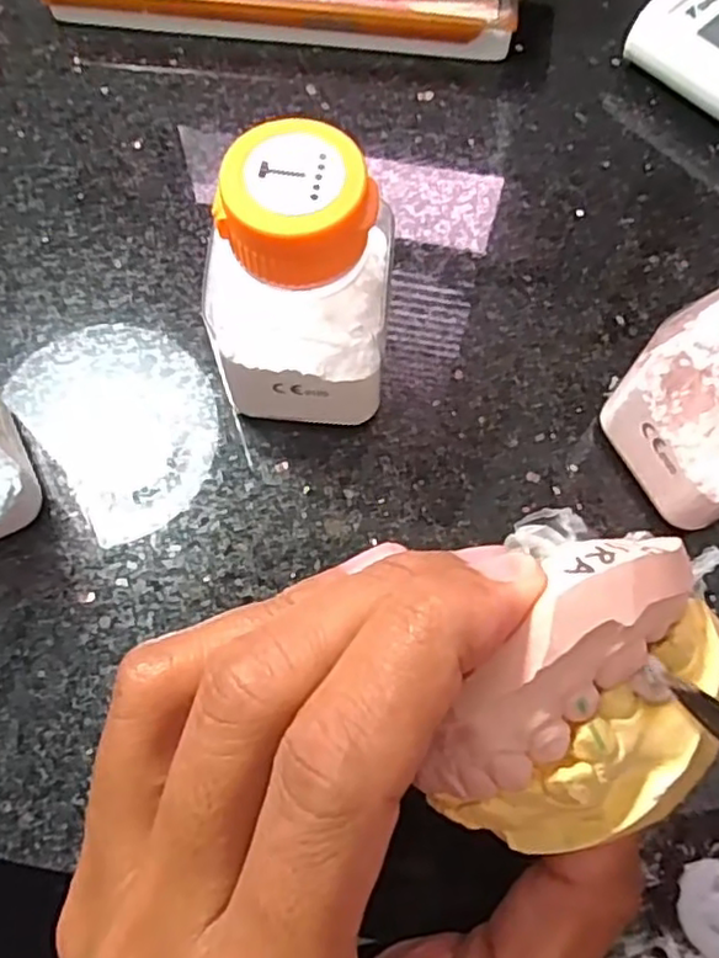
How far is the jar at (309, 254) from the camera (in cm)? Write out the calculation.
Endpoints: (306, 118), (280, 420)
Physical size: about 7.1 cm
Size in the image = sqrt((306 - 280)^2 + (420 - 118)^2) = 303 px
Focal length: about 740 px
Distance = focal length * physical size / size in the image = 740 * 7.1 / 303 = 17.3 cm
